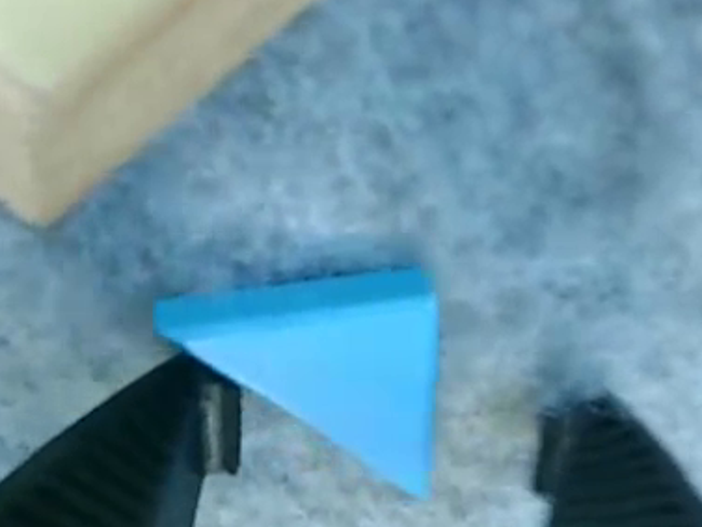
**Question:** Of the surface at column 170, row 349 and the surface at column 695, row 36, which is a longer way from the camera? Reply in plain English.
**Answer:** the surface at column 170, row 349

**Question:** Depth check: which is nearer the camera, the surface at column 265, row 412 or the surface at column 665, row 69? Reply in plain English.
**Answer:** The surface at column 665, row 69, I think.

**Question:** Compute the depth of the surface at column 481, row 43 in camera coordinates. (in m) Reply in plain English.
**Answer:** Somewhere near 0.086 metres.

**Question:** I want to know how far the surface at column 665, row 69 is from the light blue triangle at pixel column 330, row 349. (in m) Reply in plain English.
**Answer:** Estimated: 0.050 metres.

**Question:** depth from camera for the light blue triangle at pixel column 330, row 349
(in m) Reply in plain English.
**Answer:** Roughly 0.107 metres from the viewpoint.

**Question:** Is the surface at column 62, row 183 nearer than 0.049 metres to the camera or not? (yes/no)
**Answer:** no

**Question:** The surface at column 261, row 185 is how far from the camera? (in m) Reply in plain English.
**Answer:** I'd estimate 0.095 metres.

